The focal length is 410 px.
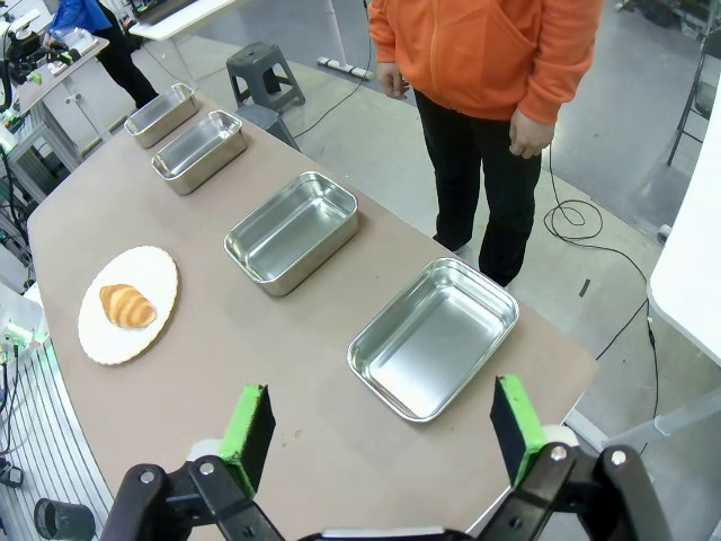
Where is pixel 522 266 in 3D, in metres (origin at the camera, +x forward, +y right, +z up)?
(1.499, 0.626, 0.049)

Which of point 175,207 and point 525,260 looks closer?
point 175,207

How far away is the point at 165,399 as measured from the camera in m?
0.515

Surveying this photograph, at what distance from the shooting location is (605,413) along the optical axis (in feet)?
3.769

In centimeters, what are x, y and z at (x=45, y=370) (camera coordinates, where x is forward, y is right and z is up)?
(75.8, -76.7, -22.2)

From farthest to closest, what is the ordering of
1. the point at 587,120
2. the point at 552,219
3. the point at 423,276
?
the point at 587,120 → the point at 552,219 → the point at 423,276

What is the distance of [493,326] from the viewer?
19.11 inches

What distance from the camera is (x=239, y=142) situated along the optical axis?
2.407 feet

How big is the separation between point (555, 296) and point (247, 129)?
120.9 centimetres

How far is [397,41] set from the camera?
754 millimetres

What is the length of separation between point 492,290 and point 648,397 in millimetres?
1160

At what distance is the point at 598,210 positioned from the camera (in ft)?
5.093

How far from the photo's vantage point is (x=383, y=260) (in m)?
0.568

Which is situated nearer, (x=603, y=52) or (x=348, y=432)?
(x=348, y=432)

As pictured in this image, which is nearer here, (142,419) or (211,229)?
(142,419)

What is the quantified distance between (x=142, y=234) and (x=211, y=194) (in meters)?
0.157

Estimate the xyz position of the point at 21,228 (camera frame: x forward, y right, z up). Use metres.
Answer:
(1.964, -2.203, 0.330)

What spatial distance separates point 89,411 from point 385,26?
0.945 metres

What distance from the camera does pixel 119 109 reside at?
274.2cm

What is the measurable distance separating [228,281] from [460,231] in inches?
40.55

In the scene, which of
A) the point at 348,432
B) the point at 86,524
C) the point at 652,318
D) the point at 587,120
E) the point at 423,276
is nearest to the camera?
the point at 348,432

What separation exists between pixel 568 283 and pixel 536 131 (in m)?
0.908

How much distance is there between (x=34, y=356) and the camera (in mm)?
783
